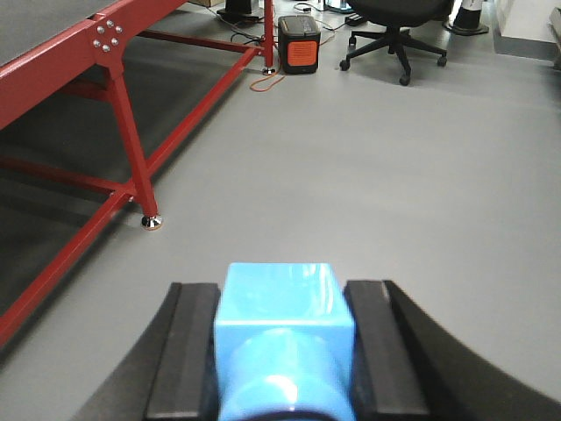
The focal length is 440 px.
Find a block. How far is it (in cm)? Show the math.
Location: (282, 333)
Endpoints: (214, 342), (354, 342)
Apparent size = 354 - 214 = 140 px
Real size ≈ 3.1 cm
Distance = focal length × real size / apparent size = 440 × 3.1 / 140 = 9.7 cm
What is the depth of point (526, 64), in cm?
277.9
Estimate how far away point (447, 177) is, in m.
1.934
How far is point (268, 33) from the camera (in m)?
2.458
